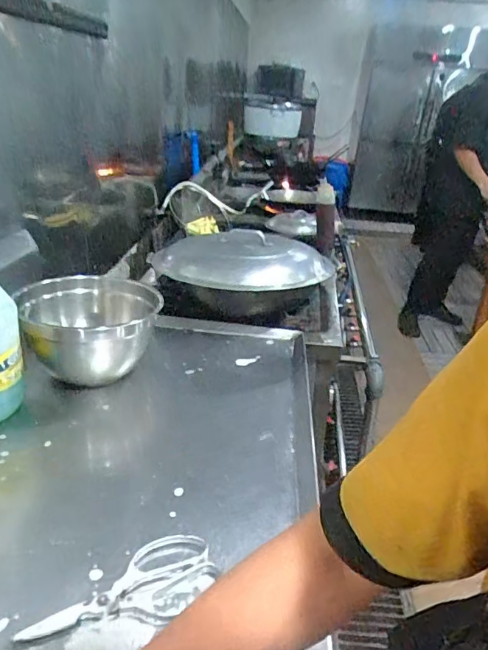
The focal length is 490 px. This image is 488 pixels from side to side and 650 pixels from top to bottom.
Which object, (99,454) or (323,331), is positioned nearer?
(99,454)

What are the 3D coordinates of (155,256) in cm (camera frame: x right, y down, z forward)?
(-22.2, -17.2, 123.0)

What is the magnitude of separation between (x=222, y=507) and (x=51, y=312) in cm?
51.7

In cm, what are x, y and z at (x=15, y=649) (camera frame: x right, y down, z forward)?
(-20.9, 29.7, 44.5)

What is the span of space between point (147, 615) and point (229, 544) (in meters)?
0.13

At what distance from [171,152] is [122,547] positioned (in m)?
2.52

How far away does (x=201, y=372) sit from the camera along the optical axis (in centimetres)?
92.7

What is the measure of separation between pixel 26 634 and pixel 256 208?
189.2 centimetres

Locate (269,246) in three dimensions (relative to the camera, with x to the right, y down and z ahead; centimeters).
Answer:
(6.4, -19.6, 121.9)

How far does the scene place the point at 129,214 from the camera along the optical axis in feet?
6.77

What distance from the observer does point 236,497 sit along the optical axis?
2.115 feet

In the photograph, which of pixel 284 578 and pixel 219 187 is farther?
pixel 219 187

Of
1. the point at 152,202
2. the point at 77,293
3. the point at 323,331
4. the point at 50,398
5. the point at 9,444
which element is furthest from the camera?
the point at 152,202

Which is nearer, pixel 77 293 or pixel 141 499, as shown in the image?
pixel 141 499

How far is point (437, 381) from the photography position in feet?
0.95

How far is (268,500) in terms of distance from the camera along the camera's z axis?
64.5cm

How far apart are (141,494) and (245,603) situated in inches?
11.84

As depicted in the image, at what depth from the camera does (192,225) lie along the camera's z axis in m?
1.79

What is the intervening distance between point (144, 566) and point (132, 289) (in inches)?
20.89

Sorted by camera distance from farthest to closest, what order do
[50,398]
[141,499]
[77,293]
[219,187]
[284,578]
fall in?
1. [219,187]
2. [77,293]
3. [50,398]
4. [141,499]
5. [284,578]

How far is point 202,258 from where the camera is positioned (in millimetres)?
1136

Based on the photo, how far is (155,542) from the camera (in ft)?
1.82

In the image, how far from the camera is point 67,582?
51.1 centimetres
